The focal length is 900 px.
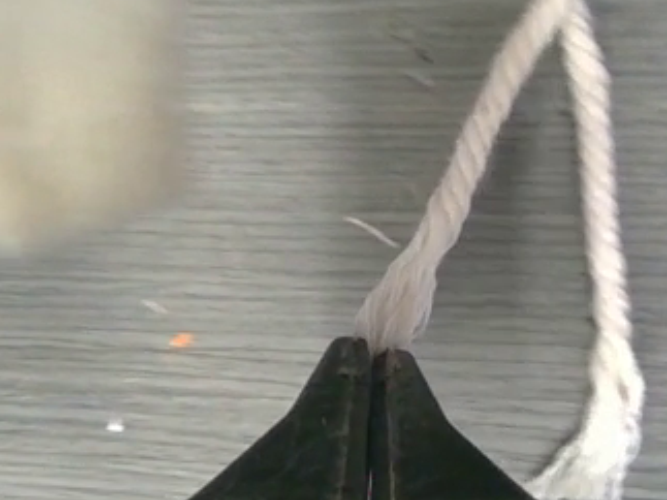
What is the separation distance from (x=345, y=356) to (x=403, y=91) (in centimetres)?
4.7

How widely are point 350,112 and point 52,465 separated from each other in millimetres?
112

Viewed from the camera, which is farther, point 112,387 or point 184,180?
point 112,387

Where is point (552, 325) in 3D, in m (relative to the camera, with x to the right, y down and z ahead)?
(0.040, 0.014, 0.161)

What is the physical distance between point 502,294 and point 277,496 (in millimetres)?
86

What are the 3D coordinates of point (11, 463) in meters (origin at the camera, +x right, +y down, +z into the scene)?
(-0.074, 0.050, 0.211)

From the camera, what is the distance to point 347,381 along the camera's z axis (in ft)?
0.401

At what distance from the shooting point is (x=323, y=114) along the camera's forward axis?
157 millimetres

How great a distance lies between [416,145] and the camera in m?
0.155

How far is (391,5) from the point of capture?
0.147m

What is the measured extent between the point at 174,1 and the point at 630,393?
108 millimetres

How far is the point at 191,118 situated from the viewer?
0.164 meters

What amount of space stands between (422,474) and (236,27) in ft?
0.305

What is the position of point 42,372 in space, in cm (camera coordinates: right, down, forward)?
(-6.3, 2.7, 19.8)

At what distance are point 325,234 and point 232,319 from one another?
0.091 ft

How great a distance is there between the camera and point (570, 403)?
16.6cm

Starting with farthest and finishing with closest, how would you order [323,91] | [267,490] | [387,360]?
[323,91]
[387,360]
[267,490]

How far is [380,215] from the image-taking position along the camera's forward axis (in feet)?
0.530

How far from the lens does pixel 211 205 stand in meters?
0.170

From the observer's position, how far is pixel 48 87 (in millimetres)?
169

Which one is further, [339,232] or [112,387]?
[112,387]

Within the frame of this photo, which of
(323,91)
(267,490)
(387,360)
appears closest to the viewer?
(267,490)

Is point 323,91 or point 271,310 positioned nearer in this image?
point 323,91
